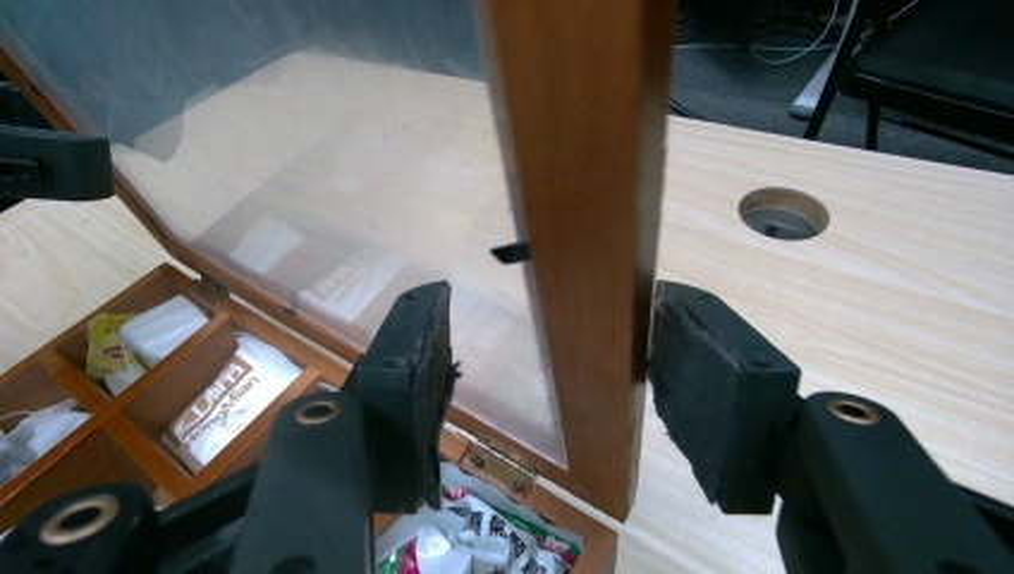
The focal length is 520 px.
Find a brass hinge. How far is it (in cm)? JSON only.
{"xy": [508, 469], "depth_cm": 17.2}
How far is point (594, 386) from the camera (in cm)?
9.2
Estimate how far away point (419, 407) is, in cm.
7.4
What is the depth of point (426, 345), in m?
0.079
